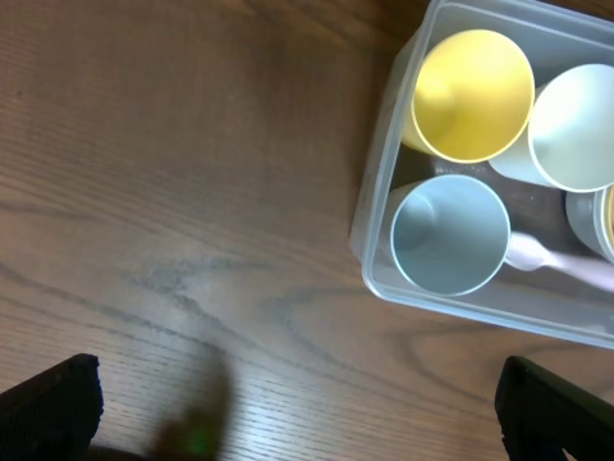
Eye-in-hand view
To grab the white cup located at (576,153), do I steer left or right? right
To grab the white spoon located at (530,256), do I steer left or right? right
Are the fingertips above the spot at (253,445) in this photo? yes
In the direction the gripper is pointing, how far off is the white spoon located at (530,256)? approximately 0.235 m
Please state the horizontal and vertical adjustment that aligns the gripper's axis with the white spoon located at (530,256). 0.201 m to the right, 0.102 m down
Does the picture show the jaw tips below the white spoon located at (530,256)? yes
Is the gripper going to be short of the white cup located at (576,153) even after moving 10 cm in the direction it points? yes
